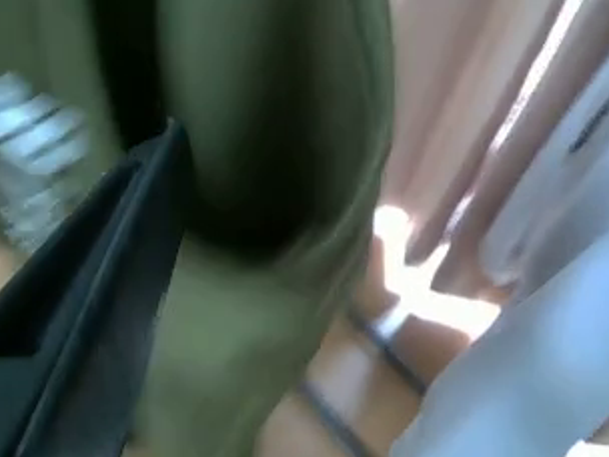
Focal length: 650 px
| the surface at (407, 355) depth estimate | 111.1 centimeters |
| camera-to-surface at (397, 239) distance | 120.3 centimeters |
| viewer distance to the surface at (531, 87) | 76.4 centimeters |
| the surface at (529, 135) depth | 81.3 centimeters |
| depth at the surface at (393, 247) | 120.9 centimeters |
